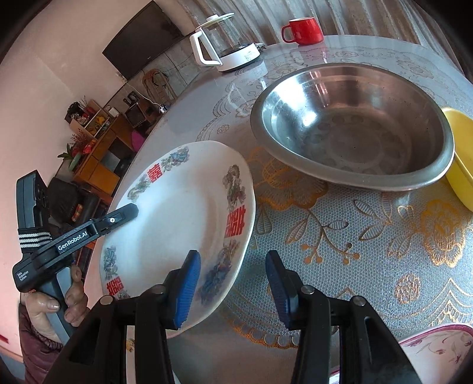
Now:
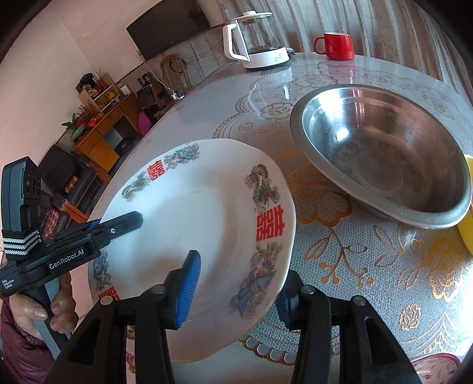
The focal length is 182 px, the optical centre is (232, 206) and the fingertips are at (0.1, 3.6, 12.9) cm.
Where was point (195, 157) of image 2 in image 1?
[186, 159]
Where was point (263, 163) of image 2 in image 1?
[236, 163]
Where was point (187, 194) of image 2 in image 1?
[180, 193]
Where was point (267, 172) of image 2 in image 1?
[239, 172]
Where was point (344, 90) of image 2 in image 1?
[301, 75]
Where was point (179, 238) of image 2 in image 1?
[173, 235]
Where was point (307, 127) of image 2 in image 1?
[268, 119]
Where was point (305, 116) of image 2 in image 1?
[265, 108]
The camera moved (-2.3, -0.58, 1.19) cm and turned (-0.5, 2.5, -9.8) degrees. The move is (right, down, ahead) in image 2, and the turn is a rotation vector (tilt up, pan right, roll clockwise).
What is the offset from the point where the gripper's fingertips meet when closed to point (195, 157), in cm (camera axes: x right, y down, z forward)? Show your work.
Match in image 1: (186, 159)
Lens distortion: small
Without the rotation = (186, 159) rotated by (0.5, -2.5, 9.8) degrees = (186, 149)
Disparity in x = 186 − 195 = -9 px, too small to triangulate
Depth by eye ≈ 17.6 cm
Right of the camera ≈ -3.8 cm
Down from the camera ≈ -4.9 cm
Offset = (right, down, depth) − fingertips = (-3.8, -4.9, 17.6) − (0.1, 3.6, 12.9) = (-3.9, -8.5, 4.7) cm
Between the fingers? no
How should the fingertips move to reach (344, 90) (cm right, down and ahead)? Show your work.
Match in image 1: (301, 75)
Lens distortion: too large to triangulate
Depth by eye ≈ 13.3 cm
Right of the camera ≈ 11.6 cm
Down from the camera ≈ -12.1 cm
Offset = (right, down, depth) − fingertips = (11.6, -12.1, 13.3) − (0.1, 3.6, 12.9) = (11.5, -15.7, 0.4) cm
Between the fingers? no
